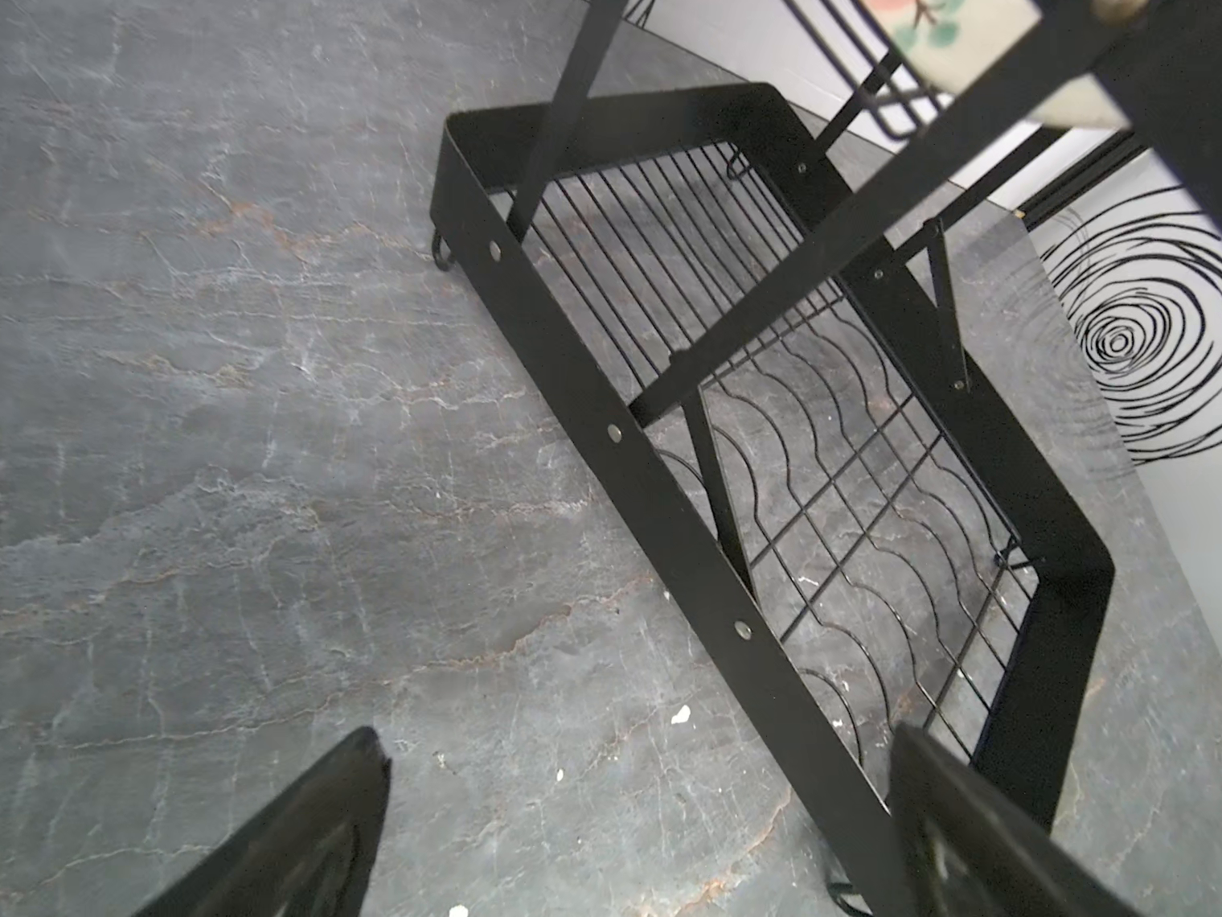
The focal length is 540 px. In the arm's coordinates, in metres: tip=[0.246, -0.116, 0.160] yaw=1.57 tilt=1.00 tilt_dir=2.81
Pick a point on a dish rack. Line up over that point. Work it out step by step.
Dish rack: at (879, 557)
Where the gripper would land: (461, 741)
Gap right in the picture: about 0.257 m
Gap up in the picture: about 0.096 m
Picture right, in the arm's axes = (cos(yaw), sin(yaw)) = (cos(1.57), sin(1.57)) = (0.001, 1.000)
Picture up, in the arm's axes = (-sin(yaw), cos(yaw)) = (-1.000, 0.001)
Move = gap right * picture right + gap up * picture up = 0.257 * (0.001, 1.000) + 0.096 * (-1.000, 0.001) = (-0.096, 0.257) m
Goal = tip + move = (0.246, -0.116) + (-0.096, 0.257) = (0.150, 0.141) m
Length of the move = sqrt((-0.096)^2 + 0.257^2) = 0.274 m
Lined up before moving (within 0.02 m)? 0.274 >= 0.02, so no
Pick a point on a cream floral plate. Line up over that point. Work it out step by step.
Cream floral plate: at (953, 10)
Where the gripper would land: (461, 741)
Gap right in the picture: about 0.072 m
Gap up in the picture: about 0.172 m
Picture right, in the arm's axes = (cos(yaw), sin(yaw)) = (cos(1.57), sin(1.57)) = (0.001, 1.000)
Picture up, in the arm's axes = (-sin(yaw), cos(yaw)) = (-1.000, 0.001)
Move = gap right * picture right + gap up * picture up = 0.072 * (0.001, 1.000) + 0.172 * (-1.000, 0.001) = (-0.172, 0.072) m
Goal = tip + move = (0.246, -0.116) + (-0.172, 0.072) = (0.074, -0.044) m
Length of the move = sqrt((-0.172)^2 + 0.072^2) = 0.186 m
Lined up before moving (within 0.02 m)? 0.186 >= 0.02, so no
